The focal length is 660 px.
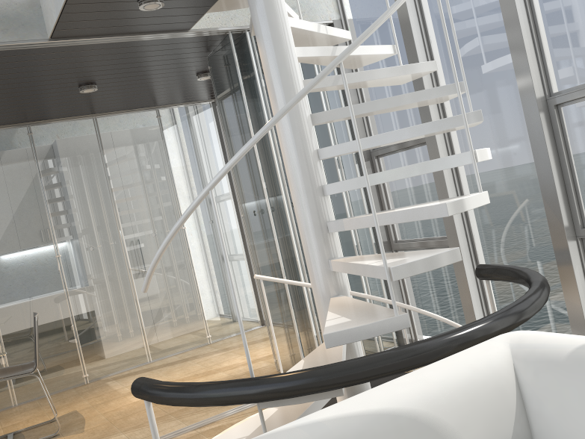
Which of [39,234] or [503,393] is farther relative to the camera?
[39,234]

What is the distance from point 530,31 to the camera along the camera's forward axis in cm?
368

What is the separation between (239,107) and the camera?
5.03 metres

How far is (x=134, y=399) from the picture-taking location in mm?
5762

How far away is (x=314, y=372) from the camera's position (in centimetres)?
256

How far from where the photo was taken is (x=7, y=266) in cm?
664

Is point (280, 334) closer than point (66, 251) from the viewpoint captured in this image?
Yes

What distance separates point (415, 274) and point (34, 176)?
5.13 metres

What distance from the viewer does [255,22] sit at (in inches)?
141

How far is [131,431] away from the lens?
15.8 ft

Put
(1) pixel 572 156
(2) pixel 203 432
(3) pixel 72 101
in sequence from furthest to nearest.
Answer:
(3) pixel 72 101 → (2) pixel 203 432 → (1) pixel 572 156

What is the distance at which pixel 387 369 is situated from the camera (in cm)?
254

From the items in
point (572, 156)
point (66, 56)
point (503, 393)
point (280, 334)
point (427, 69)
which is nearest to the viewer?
point (503, 393)

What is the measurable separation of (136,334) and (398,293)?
3150mm

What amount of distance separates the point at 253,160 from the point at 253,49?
0.84 meters

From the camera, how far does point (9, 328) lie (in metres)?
6.61

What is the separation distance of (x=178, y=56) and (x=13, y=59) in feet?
4.20

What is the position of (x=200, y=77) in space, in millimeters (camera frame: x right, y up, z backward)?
(-859, 1335, -6231)

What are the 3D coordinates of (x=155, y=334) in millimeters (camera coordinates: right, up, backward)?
(-1462, -1236, -7235)

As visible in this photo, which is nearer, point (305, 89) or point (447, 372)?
point (447, 372)

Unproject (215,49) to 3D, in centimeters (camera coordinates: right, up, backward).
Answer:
(-61, 135, -525)

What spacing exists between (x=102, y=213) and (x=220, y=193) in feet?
4.34

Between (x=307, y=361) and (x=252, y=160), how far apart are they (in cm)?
223
